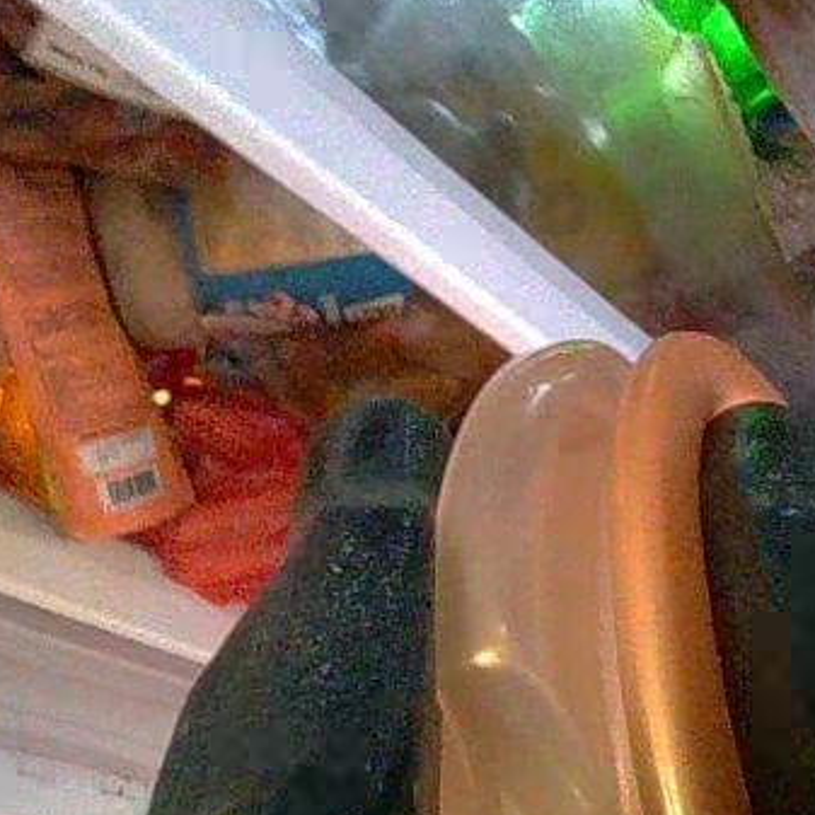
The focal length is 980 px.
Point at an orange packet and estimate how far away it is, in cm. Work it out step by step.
Position in the image: (119, 480)
Edge pixels: (10, 352), (111, 313)
Apparent span = sqrt((111 - 10)^2 + (352 - 313)^2) = 108 px
Physical span: about 3.5 cm
Depth = focal length * physical span / apparent span = 980 * 3.5 / 108 = 31.8 cm
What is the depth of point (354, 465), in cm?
8.9
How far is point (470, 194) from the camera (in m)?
0.228
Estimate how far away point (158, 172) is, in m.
0.321
